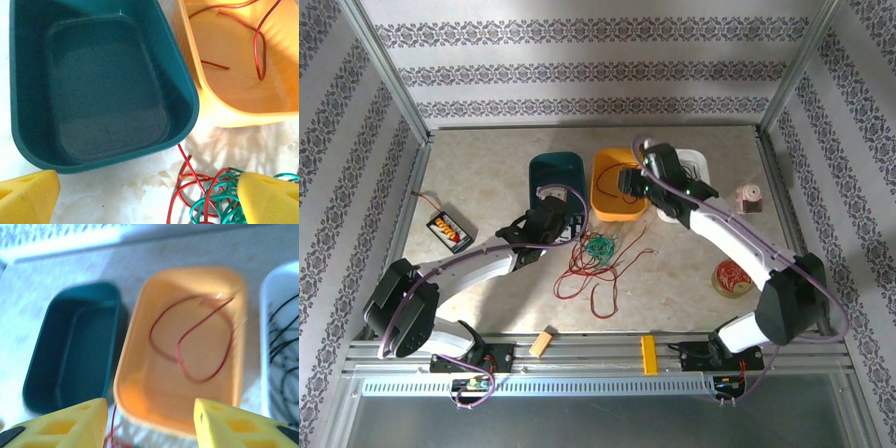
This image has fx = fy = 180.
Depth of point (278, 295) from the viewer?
Looks like 28 cm.
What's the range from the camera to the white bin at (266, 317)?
I'd say 23 cm.
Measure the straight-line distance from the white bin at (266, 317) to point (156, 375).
Approximately 18 cm.
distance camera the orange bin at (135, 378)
About 30 cm.
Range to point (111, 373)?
It's roughly 28 cm from the lens.
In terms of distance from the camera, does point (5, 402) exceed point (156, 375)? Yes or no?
Yes.
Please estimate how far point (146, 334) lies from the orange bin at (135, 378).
About 8 cm.
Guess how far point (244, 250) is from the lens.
I'd estimate 35 cm.
